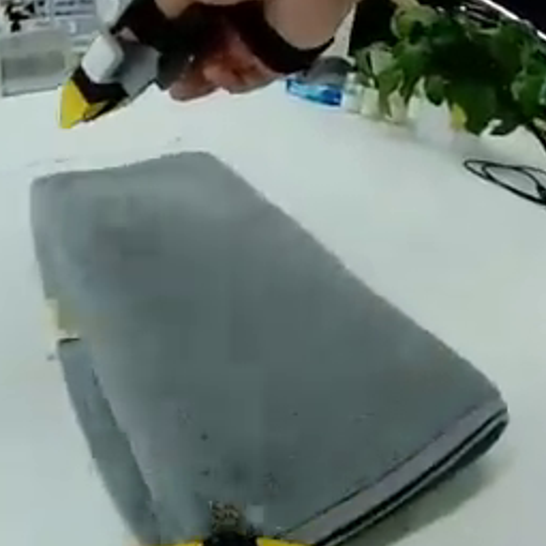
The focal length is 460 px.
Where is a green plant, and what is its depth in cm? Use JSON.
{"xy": [469, 67], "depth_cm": 62.5}
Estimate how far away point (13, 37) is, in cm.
203.4
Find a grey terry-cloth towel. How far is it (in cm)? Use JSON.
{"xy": [247, 384], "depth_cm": 18.5}
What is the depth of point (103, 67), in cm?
23.1
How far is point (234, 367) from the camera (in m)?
0.192
